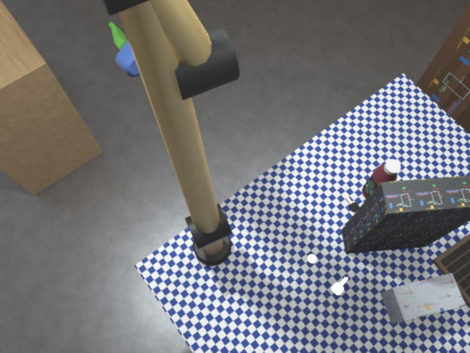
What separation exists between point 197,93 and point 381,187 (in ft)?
1.27

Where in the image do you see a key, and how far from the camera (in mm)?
[338,287], 951 mm

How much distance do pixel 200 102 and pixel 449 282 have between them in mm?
1306

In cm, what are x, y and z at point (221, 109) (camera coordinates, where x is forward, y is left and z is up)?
(190.8, 5.9, 29.2)

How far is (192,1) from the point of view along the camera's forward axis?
2.14 metres

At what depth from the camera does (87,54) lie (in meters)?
2.02

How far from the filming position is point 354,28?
207.7cm

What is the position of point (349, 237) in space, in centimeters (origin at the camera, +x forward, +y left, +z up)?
(94.2, -24.5, -13.2)

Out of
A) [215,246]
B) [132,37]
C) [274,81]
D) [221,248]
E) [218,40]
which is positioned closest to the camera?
[132,37]

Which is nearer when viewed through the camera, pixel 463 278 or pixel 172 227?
pixel 463 278

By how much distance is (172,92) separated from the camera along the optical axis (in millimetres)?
485

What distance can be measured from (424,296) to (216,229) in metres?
0.44

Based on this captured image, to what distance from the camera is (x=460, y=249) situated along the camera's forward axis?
0.97 m

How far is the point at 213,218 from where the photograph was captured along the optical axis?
760 millimetres

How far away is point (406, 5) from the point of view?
6.990ft

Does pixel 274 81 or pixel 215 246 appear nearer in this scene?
pixel 215 246

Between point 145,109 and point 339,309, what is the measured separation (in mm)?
1284

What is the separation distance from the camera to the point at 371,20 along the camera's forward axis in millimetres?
2094
